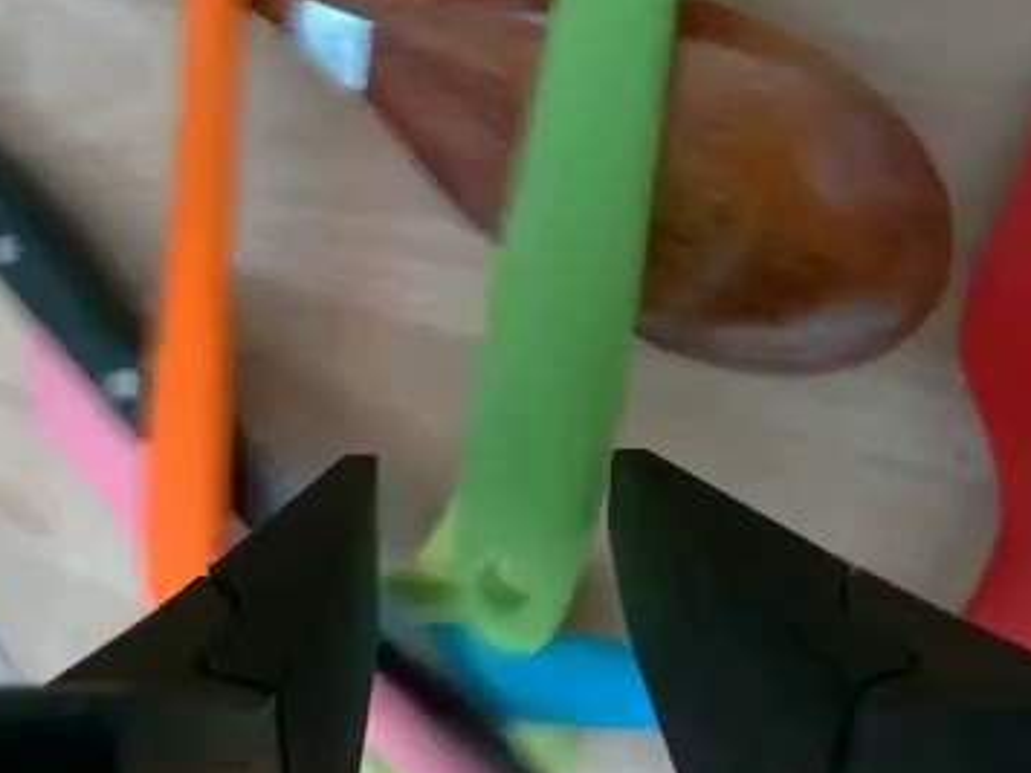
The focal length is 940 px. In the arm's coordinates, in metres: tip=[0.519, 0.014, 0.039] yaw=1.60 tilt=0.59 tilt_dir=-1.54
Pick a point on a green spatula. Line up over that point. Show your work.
Green spatula: pixel (580, 224)
Going straight down, the gripper lands at: (520, 451)
Error right in the picture: about 0.006 m
Error up in the picture: about 0.029 m
Picture right, in the arm's axes = (cos(yaw), sin(yaw)) = (cos(1.60), sin(1.60)) = (-0.029, 1.000)
Picture up, in the arm's axes = (-sin(yaw), cos(yaw)) = (-1.000, -0.029)
Move = error right * picture right + error up * picture up = 0.006 * (-0.029, 1.000) + 0.029 * (-1.000, -0.029) = (-0.029, 0.005) m
New position = tip + move = (0.519, 0.014) + (-0.029, 0.005) = (0.490, 0.019) m
Distance to move = sqrt((-0.029)^2 + 0.005^2) = 0.029 m
Already lined up (within 0.02 m)? 0.029 >= 0.02, so no
